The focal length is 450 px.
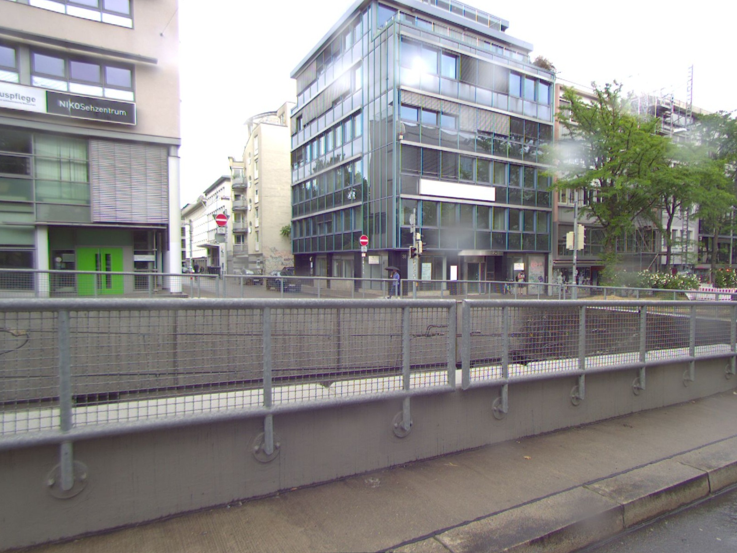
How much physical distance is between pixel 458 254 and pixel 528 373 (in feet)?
53.2

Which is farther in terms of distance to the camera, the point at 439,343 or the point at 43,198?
the point at 43,198

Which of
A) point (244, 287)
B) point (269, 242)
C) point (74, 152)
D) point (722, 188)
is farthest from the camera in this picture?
point (269, 242)

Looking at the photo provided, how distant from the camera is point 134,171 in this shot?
2024cm

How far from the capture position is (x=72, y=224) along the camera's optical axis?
20.3 meters

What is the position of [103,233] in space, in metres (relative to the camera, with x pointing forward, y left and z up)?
(20.99, 12.21, 1.90)

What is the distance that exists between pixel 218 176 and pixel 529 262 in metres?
54.1

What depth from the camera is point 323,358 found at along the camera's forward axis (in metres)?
11.7

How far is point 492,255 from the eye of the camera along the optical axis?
1297 inches

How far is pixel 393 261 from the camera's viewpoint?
92.4 ft

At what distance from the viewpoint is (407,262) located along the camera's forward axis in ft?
94.4

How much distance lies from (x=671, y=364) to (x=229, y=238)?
2429 inches

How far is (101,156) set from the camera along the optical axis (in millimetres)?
19593

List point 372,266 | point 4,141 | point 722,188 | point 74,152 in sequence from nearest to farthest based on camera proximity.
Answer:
point 4,141 < point 74,152 < point 372,266 < point 722,188

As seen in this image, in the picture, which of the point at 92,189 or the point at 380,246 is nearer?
the point at 92,189

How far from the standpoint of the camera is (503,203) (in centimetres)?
3211

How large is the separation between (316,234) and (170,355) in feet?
92.3

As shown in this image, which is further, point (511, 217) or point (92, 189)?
point (511, 217)

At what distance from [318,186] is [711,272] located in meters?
36.0

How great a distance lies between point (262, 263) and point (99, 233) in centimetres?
3232

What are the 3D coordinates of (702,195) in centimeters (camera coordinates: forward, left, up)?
(3168, -2335, 547)

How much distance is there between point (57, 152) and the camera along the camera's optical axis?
62.8ft

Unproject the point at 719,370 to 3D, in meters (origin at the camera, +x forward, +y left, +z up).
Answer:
(5.72, -4.44, -1.14)
